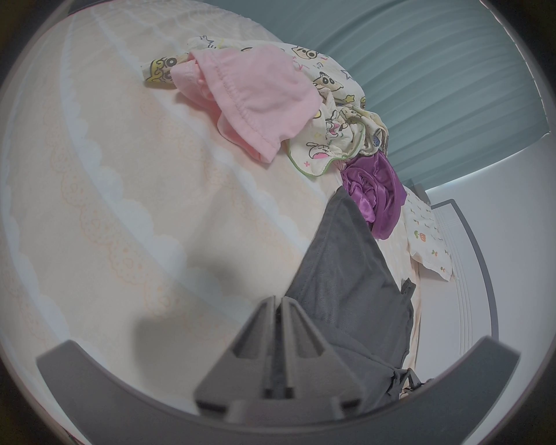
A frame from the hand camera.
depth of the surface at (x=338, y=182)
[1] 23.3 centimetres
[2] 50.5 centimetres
[1]
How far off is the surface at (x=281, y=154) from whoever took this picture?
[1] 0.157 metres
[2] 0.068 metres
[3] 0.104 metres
[1]
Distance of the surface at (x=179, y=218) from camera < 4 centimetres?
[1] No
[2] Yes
[1]
